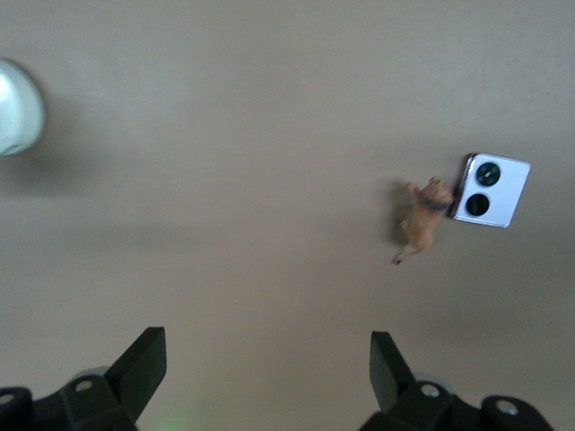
Input: The camera defines the axes x right, y down, z forward. What's the position of the phone relative to it in cm?
Output: (24.9, -3.5, 43.3)
Input: Determine where the lion statue lies with respect to the gripper's fingertips, reporting x, y, z in cm with camera axes x right, y down, z forward.
Output: (16.4, -6.3, 24.2)
